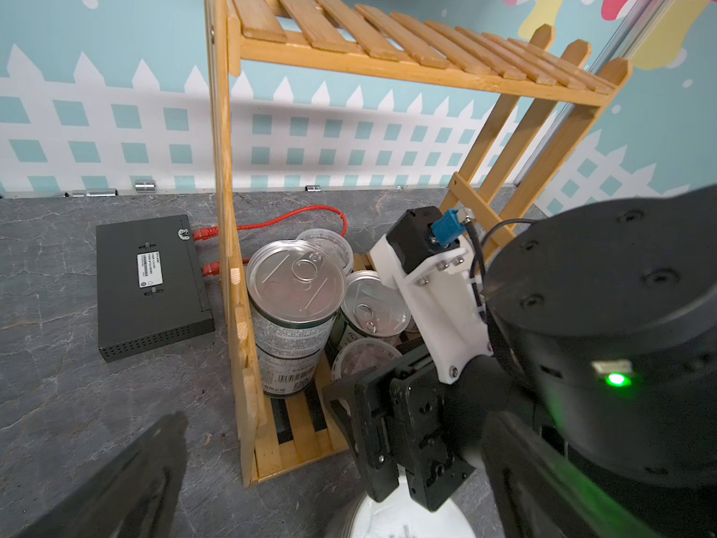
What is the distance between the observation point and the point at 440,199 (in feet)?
2.112

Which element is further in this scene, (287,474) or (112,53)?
(112,53)

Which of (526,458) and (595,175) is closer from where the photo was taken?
(526,458)

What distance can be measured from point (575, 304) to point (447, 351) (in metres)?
0.082

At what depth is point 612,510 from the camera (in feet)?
0.204

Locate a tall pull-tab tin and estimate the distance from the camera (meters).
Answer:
(296, 296), 0.214 meters

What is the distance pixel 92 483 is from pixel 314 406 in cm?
24.2

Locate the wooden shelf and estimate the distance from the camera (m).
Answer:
[363,47], 0.155 m

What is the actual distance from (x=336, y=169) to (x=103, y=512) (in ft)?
1.853

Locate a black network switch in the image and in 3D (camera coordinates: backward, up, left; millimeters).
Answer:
(153, 282), at (-311, -13, 219)

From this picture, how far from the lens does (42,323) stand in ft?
0.908

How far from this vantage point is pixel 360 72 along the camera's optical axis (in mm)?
157

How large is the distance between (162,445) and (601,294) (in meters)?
0.132

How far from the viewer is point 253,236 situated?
1.403 feet

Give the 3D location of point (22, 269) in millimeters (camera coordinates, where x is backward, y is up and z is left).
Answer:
(-302, -1, 364)

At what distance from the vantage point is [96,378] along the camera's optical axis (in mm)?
264

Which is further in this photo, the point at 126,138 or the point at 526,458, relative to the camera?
the point at 126,138

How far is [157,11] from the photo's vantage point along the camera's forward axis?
323mm

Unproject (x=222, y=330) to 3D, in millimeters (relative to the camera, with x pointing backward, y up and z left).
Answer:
(-329, -63, 150)

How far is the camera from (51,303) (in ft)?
0.952
